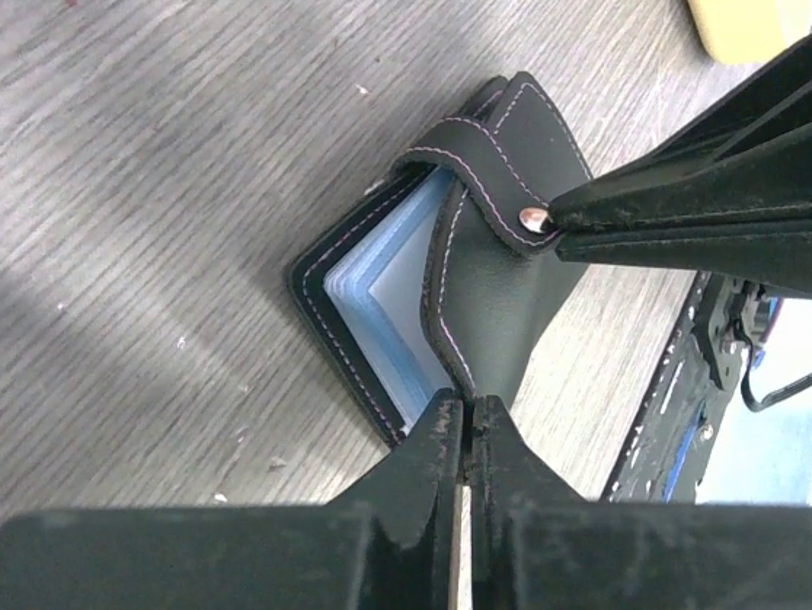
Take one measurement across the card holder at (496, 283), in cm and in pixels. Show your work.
Physical size: about 5.8 cm
Edges: (391, 174), (532, 350)
Size in pixels = sqrt((532 - 391)^2 + (350 - 174)^2) = 226 px
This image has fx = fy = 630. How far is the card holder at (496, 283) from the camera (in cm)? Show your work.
Distance from the camera = focal length * physical size / size in pixels = 630 * 5.8 / 226 = 16.2 cm
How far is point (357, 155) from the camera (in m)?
0.160
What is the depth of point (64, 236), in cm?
11.0
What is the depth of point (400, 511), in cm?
7.8
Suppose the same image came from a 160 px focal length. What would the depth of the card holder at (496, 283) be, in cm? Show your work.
Distance from the camera = focal length * physical size / size in pixels = 160 * 5.8 / 226 = 4.1 cm
